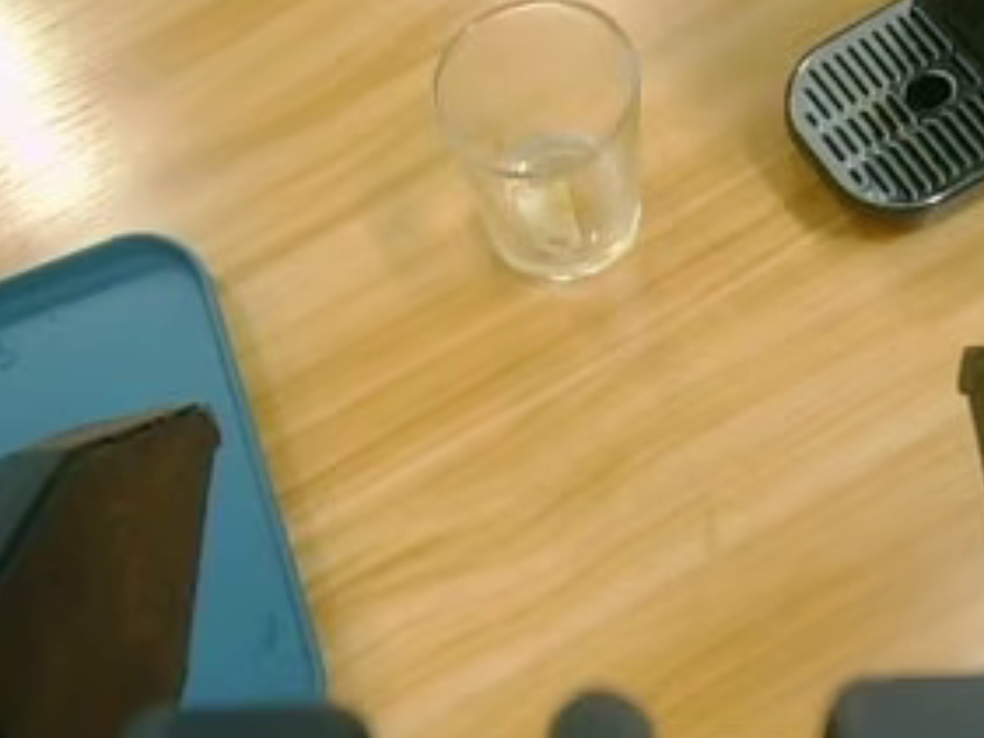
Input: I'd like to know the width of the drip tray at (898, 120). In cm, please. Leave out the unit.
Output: 8.3
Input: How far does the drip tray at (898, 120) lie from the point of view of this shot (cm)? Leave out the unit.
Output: 40.1
